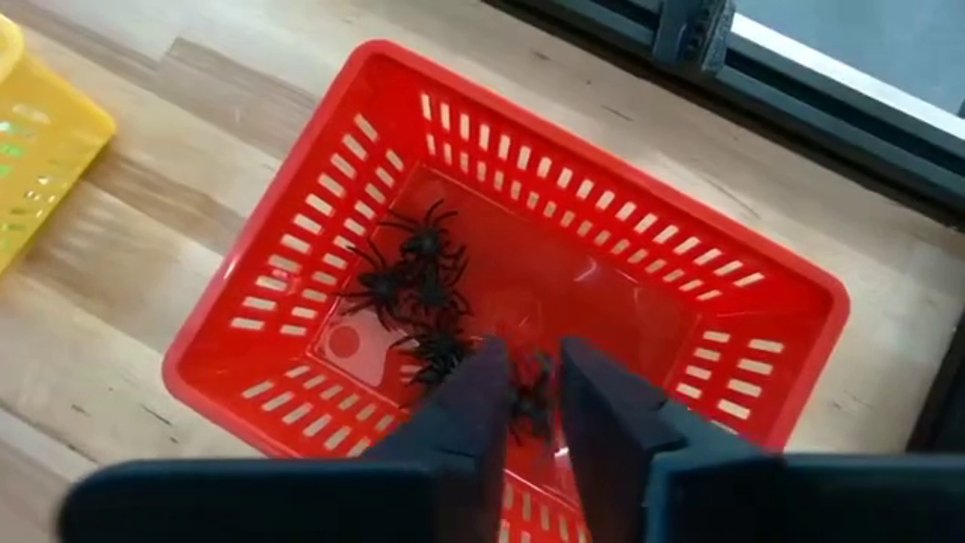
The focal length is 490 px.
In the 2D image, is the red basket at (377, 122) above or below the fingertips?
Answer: Above.
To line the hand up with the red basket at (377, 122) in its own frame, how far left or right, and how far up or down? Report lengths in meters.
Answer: Left 0.048 m, up 0.045 m.
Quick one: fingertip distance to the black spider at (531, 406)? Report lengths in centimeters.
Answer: 7.8 cm.
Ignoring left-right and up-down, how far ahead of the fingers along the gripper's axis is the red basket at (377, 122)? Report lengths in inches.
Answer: 2.7 in.
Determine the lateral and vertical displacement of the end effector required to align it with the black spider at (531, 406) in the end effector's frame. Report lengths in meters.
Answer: Right 0.003 m, down 0.054 m.
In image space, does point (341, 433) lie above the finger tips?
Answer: No.
